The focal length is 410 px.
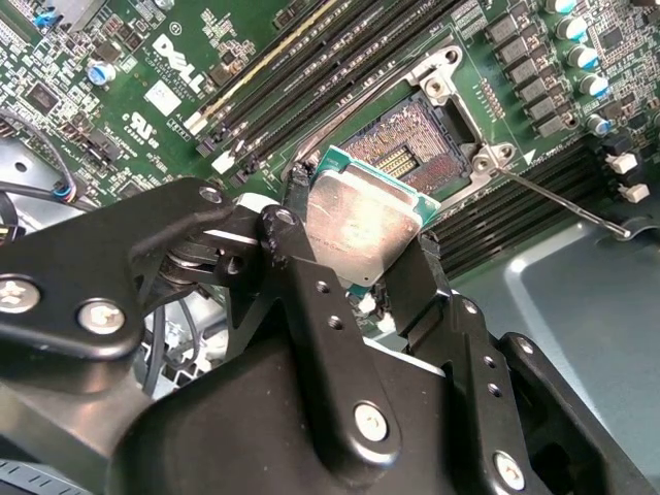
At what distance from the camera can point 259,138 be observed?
0.647 ft

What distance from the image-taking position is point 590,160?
201 millimetres

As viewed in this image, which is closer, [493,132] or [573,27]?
[573,27]

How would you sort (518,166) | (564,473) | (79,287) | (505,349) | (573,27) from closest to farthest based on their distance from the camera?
(79,287), (564,473), (505,349), (573,27), (518,166)

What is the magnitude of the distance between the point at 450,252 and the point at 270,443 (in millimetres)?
196

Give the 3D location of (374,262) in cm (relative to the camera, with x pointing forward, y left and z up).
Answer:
(15.3, -1.7, -0.6)

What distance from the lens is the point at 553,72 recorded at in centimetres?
18.1

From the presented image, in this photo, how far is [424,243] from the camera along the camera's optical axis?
0.15m

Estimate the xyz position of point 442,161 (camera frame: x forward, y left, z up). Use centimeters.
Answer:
(20.4, -5.7, 4.2)

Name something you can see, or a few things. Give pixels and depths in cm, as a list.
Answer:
- cpu (362, 218): 14.5 cm

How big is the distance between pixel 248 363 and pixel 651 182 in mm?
237

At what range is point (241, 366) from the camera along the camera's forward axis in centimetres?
7.1

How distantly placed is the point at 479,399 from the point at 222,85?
16.7 cm

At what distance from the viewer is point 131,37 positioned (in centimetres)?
17.4

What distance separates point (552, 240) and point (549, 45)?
0.11 meters

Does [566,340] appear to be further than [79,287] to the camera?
Yes

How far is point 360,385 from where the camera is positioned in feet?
0.23

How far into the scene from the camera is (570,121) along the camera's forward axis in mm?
193
